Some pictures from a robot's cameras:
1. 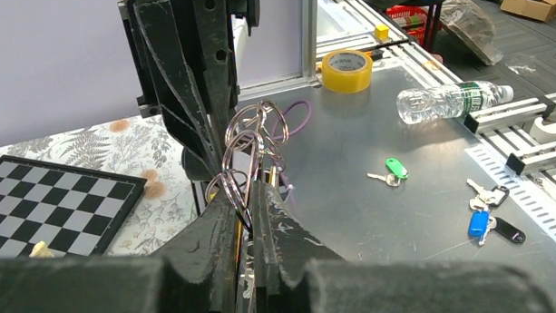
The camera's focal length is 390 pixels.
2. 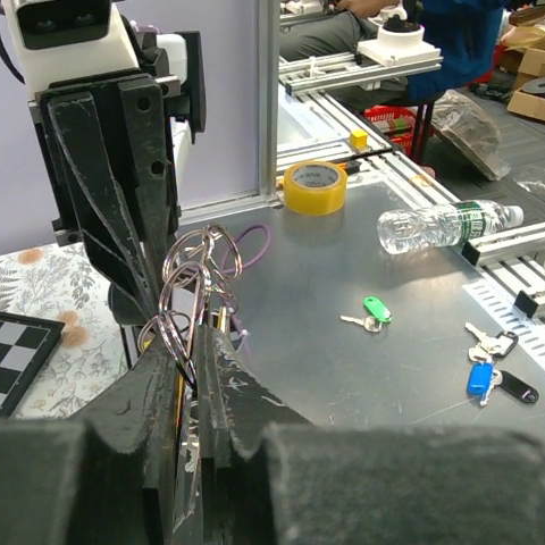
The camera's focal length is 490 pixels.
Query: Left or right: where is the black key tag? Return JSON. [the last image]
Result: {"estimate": "right"}
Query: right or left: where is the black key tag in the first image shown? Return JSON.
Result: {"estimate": "right"}
